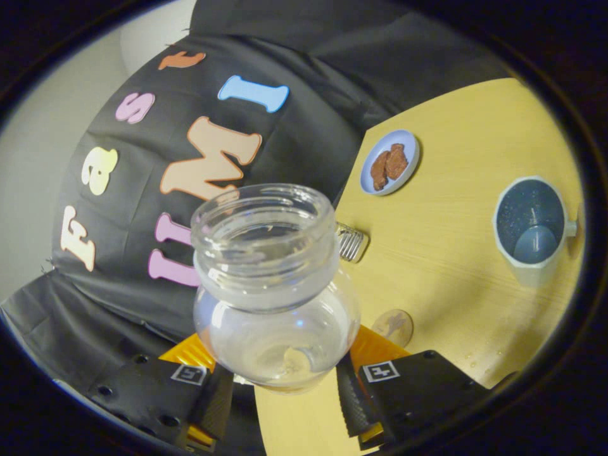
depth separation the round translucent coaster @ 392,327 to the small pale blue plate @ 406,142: 6.9 in
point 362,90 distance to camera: 29.1 in
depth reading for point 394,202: 15.7 in
